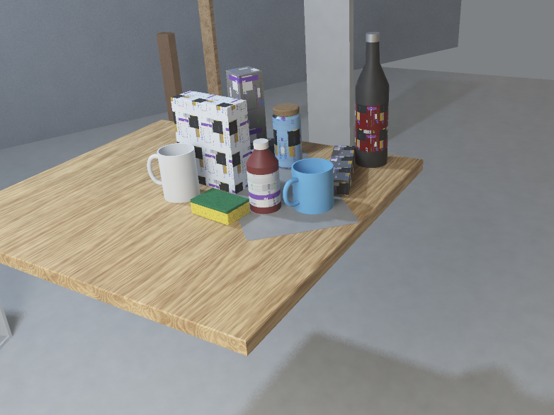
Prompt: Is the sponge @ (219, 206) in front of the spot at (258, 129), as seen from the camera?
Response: yep

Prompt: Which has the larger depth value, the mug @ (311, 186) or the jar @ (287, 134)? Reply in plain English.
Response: The jar, it's more distant.

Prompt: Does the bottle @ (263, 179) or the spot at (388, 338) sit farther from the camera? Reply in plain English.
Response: The spot at (388, 338), it's more distant.

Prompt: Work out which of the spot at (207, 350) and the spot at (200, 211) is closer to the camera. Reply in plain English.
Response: That's the spot at (200, 211).

